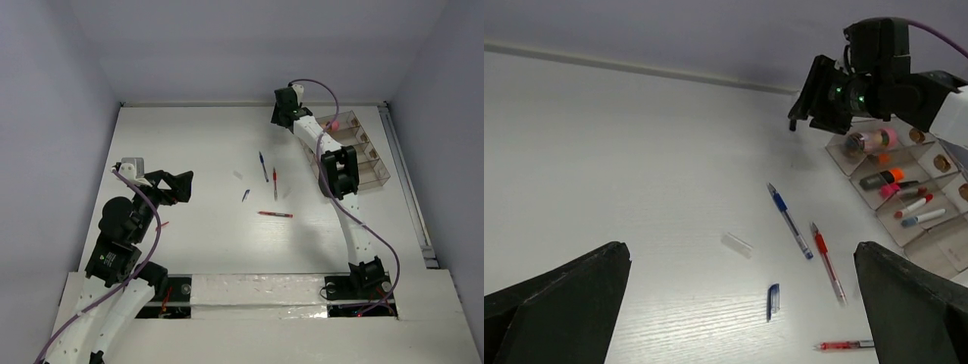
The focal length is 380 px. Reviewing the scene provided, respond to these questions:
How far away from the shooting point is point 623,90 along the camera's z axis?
633 mm

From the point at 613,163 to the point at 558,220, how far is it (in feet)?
0.37

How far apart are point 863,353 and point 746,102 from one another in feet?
1.53

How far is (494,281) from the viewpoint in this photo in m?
0.39

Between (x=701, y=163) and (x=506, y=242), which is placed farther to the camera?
(x=701, y=163)

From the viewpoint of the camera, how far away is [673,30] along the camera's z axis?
674mm

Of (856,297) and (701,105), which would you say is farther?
(701,105)

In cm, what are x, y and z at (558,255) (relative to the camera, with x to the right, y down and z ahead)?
(-18.2, 8.0, 42.5)

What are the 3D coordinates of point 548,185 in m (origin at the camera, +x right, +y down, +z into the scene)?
(-0.213, 0.005, 0.478)

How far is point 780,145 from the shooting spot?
0.67 meters

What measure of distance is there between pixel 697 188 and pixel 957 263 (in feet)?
1.54

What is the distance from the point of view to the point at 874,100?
0.49 m

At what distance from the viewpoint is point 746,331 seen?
1.424 feet

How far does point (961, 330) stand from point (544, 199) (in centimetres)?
47.2

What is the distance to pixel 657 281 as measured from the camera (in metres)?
0.44

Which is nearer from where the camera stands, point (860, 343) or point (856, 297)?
point (860, 343)

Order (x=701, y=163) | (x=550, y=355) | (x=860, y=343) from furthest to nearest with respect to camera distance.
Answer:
(x=701, y=163) → (x=860, y=343) → (x=550, y=355)

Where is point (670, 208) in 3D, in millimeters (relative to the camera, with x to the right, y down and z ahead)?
(-72, 36, 514)

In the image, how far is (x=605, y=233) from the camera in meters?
0.46

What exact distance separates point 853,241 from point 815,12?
41.7cm

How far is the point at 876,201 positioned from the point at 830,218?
0.12 meters

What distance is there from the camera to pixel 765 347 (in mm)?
429

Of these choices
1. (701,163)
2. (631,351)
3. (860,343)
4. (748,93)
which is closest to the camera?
(631,351)
